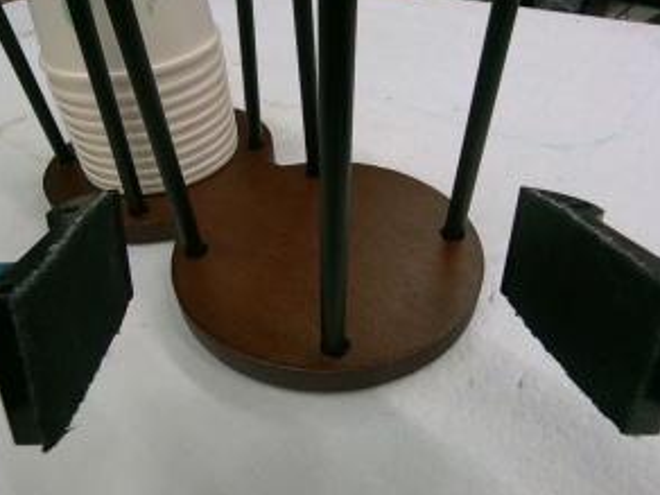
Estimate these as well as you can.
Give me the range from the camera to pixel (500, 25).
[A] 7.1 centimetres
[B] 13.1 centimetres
B
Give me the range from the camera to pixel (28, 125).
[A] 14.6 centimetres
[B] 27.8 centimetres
B
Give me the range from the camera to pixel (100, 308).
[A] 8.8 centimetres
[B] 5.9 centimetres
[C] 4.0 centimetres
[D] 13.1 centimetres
A
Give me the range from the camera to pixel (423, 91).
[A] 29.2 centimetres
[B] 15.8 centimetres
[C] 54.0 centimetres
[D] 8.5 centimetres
A
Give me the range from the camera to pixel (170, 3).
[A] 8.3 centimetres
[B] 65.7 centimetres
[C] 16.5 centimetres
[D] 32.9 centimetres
C
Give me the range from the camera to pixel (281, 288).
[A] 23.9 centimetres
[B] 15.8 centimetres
B
